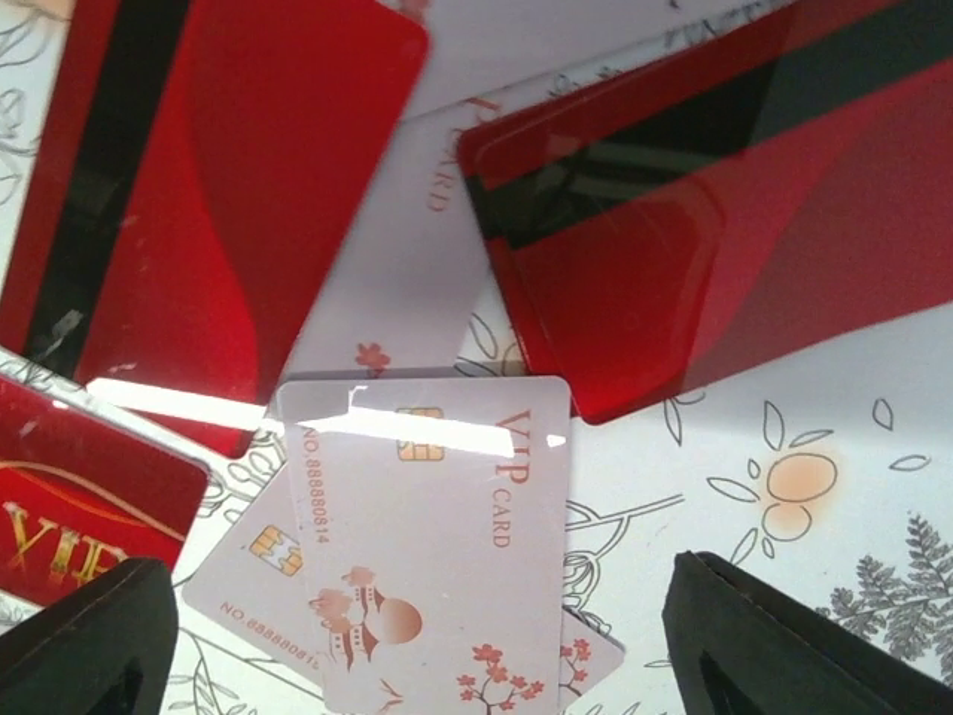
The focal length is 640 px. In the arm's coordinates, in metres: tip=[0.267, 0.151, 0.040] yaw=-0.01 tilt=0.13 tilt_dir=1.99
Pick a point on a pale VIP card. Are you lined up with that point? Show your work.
Pale VIP card: pixel (435, 520)
Going straight down, the gripper lands at: (437, 480)
Error right in the image ~ 0.000 m
Error up in the image ~ -0.010 m
Image right, in the arm's axes = (cos(yaw), sin(yaw)) = (cos(-0.01), sin(-0.01)) = (1.000, -0.010)
Image up, in the arm's axes = (-sin(yaw), cos(yaw)) = (0.010, 1.000)
Move = error right * image right + error up * image up = 0.000 * (1.000, -0.010) + (-0.010) * (0.010, 1.000) = (0.000, -0.010) m
New position = tip + move = (0.267, 0.151) + (0.000, -0.010) = (0.267, 0.141) m
Distance to move = sqrt(0.000**2 + (-0.010)**2) = 0.010 m
Lined up (within 0.02 m)? 0.010 < 0.02, so yes
